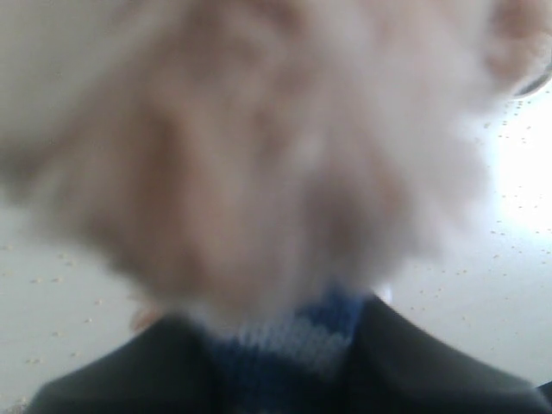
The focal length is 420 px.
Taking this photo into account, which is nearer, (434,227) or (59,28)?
(59,28)

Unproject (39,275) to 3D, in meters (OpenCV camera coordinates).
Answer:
(-0.107, 0.040, 0.195)

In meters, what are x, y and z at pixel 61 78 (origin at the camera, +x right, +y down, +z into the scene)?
(-0.096, -0.049, 0.193)

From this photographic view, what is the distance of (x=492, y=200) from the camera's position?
0.342 metres

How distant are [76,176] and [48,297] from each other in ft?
0.191

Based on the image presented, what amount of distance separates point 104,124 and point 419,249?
0.225 meters

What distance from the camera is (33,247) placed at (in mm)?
193

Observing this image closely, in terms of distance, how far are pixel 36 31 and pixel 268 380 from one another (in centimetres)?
18.4

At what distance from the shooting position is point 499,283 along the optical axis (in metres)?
0.347

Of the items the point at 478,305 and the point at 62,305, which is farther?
the point at 478,305

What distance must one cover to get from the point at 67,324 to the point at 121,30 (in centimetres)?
14.0

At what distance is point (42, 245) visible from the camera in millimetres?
195

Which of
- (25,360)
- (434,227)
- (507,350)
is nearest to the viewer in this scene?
(25,360)

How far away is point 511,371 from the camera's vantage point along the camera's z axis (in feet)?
1.180

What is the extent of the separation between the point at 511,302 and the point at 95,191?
1.101 feet

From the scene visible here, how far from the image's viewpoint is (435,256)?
1.028 ft

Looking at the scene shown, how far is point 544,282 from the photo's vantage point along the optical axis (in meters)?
0.377

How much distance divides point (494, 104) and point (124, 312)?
0.309m

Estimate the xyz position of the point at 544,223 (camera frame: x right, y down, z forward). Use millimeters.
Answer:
(237, 31, 376)

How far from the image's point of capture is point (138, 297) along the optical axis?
21.4 centimetres

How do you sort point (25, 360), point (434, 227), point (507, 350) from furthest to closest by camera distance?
1. point (507, 350)
2. point (434, 227)
3. point (25, 360)

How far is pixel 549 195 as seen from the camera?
379 millimetres

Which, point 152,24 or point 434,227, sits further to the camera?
point 434,227
